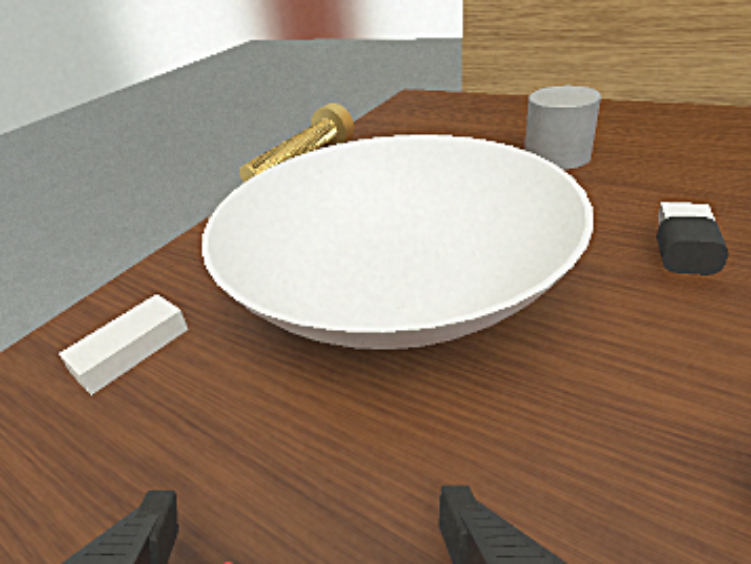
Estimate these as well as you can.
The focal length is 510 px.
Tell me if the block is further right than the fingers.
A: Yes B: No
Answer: B
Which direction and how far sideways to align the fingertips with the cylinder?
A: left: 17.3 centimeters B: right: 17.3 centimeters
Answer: B
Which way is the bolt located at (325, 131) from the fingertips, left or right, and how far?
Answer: Right: 1.5 centimeters
